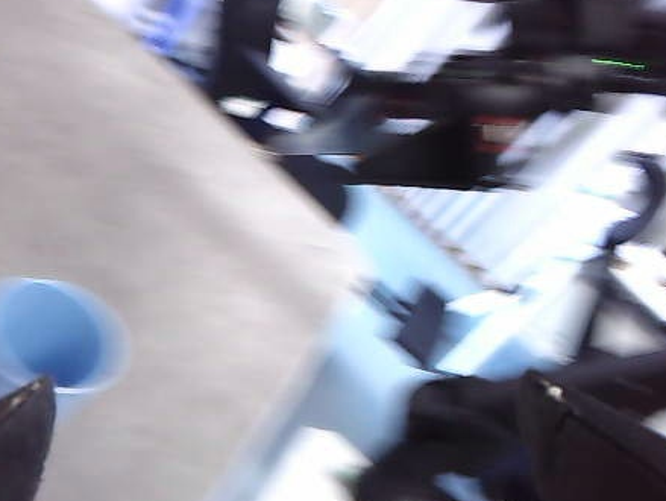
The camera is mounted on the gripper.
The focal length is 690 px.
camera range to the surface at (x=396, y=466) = 60.8 cm
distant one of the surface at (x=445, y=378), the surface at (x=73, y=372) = The surface at (x=445, y=378)
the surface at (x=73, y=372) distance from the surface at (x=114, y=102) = 51.2 cm
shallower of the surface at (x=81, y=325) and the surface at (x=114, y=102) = The surface at (x=81, y=325)
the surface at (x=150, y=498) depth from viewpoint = 49.2 cm
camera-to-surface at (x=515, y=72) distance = 39.1 cm
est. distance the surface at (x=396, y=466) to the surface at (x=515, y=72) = 36.4 cm
